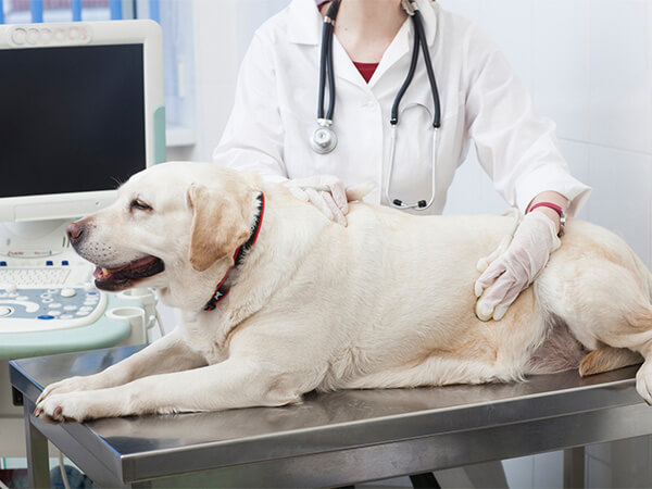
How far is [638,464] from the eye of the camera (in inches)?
74.1

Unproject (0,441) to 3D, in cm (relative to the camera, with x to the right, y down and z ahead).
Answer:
(-74, 45, 181)

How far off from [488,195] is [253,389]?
128 cm

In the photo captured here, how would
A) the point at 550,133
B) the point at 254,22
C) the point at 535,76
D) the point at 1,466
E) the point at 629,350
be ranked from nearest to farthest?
the point at 629,350, the point at 550,133, the point at 535,76, the point at 1,466, the point at 254,22

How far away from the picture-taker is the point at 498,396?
1.21 m

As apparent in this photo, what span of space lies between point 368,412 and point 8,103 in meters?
1.17

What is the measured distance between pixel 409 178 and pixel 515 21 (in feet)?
1.98

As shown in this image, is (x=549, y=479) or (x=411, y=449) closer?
(x=411, y=449)

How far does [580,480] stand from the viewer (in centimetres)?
197

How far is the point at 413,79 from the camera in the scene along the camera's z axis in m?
1.75

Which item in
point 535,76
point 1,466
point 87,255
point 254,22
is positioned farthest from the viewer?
point 254,22

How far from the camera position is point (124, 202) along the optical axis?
3.67 feet

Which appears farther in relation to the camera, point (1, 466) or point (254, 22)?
point (254, 22)

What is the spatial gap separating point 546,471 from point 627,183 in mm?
898

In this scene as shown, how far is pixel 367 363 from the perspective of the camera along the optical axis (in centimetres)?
122

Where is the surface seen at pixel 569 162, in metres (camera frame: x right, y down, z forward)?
(0.60, -0.20, 1.95)

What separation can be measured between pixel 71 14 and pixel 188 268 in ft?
8.80

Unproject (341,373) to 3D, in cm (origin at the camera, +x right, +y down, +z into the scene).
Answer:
(2, 20, 122)

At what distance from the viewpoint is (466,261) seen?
4.16ft

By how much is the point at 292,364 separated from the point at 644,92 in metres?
1.03

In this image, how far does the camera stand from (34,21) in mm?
3371

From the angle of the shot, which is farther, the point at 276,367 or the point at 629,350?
the point at 629,350

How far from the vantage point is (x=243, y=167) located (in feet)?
5.51
